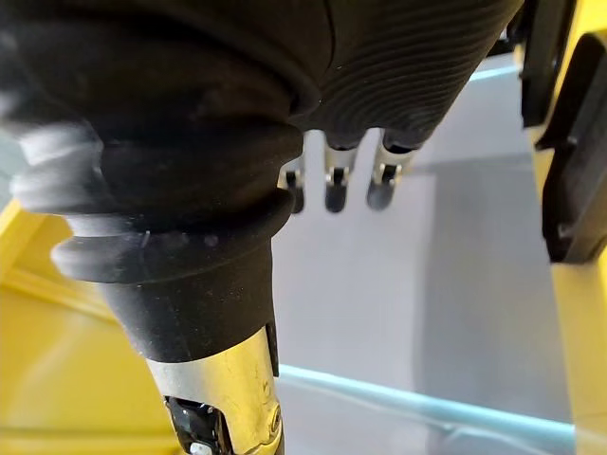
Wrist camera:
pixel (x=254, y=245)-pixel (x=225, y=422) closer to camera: pixel (x=254, y=245)
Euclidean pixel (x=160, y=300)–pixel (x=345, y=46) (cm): 8
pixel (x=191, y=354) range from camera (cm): 8
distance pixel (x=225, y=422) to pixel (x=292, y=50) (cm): 10
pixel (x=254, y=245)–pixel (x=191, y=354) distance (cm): 4
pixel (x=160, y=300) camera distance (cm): 7
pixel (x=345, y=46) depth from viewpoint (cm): 7
